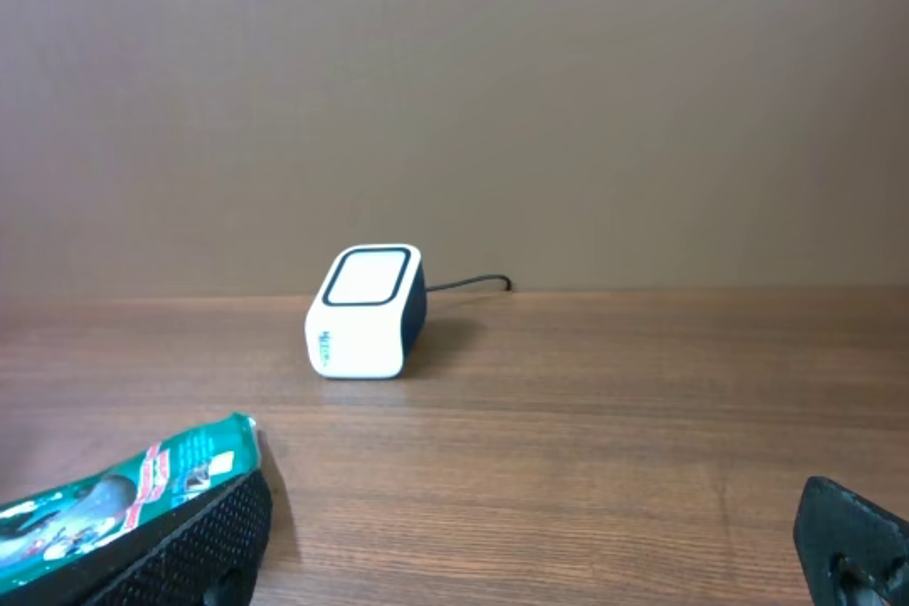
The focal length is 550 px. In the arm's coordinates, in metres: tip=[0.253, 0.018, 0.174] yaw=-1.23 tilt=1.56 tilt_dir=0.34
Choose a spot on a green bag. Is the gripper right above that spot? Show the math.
Green bag: at (76, 515)
Spot straight below the gripper: below the picture
Error right in the picture ≈ -0.287 m
Error up in the picture ≈ 0.166 m
Picture right, in the arm's axes = (cos(yaw), sin(yaw)) = (cos(-1.23), sin(-1.23)) = (0.334, -0.942)
Picture up, in the arm's axes = (-sin(yaw), cos(yaw)) = (0.942, 0.334)
Move = error right × picture right + error up × picture up = -0.287 × (0.334, -0.942) + 0.166 × (0.942, 0.334) = (0.061, 0.326) m
New position = tip + move = (0.253, 0.018) + (0.061, 0.326) = (0.314, 0.344) m
Distance to move = √(0.061² + 0.326²) = 0.332 m
Lined up (within 0.02 m)? 0.332 ≥ 0.02, so no
